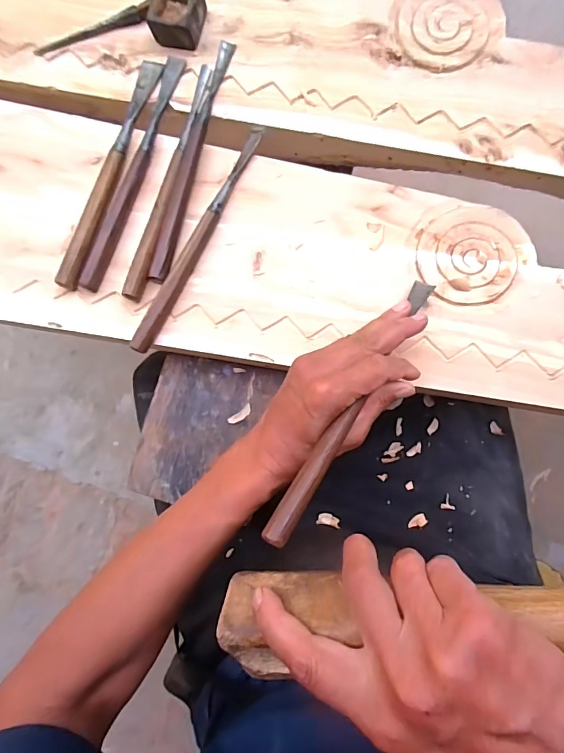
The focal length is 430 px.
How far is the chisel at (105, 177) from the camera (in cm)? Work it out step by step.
Edge pixels: (154, 62), (63, 288)
True size ≈ 24.6 cm
Size in the image = √((154 - 63)² + (288 - 62)²) = 244 px
Distance from the camera = focal length × true size / size in the image = 430 × 24.6 / 244 = 43.4 cm
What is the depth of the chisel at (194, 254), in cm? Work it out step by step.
Edge pixels: (260, 127), (136, 352)
True size ≈ 25.2 cm
Size in the image = √((260 - 136)² + (352 - 127)²) = 257 px
Distance from the camera = focal length × true size / size in the image = 430 × 25.2 / 257 = 42.2 cm
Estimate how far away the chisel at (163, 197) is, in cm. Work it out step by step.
Edge pixels: (208, 64), (129, 300)
True size ≈ 24.8 cm
Size in the image = √((208 - 129)² + (300 - 64)²) = 249 px
Distance from the camera = focal length × true size / size in the image = 430 × 24.8 / 249 = 42.8 cm
